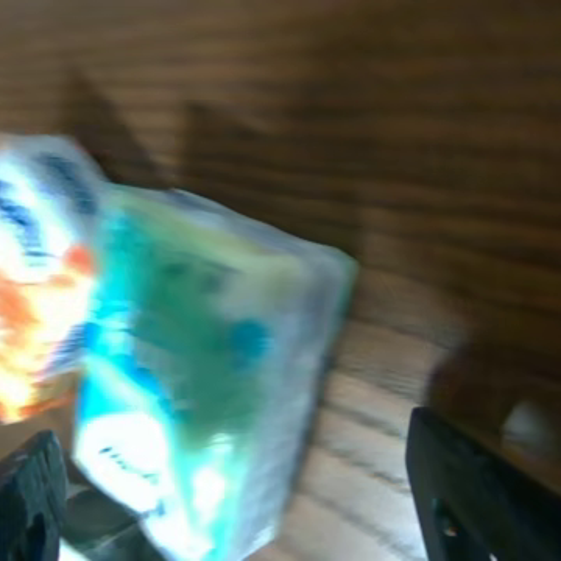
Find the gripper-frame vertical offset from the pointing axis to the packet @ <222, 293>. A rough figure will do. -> up 3 cm
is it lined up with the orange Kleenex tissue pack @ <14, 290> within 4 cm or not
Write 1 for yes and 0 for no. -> 0
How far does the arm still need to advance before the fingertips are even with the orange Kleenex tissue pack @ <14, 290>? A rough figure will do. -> 5 cm
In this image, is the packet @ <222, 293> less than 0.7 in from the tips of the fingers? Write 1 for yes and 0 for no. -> 0
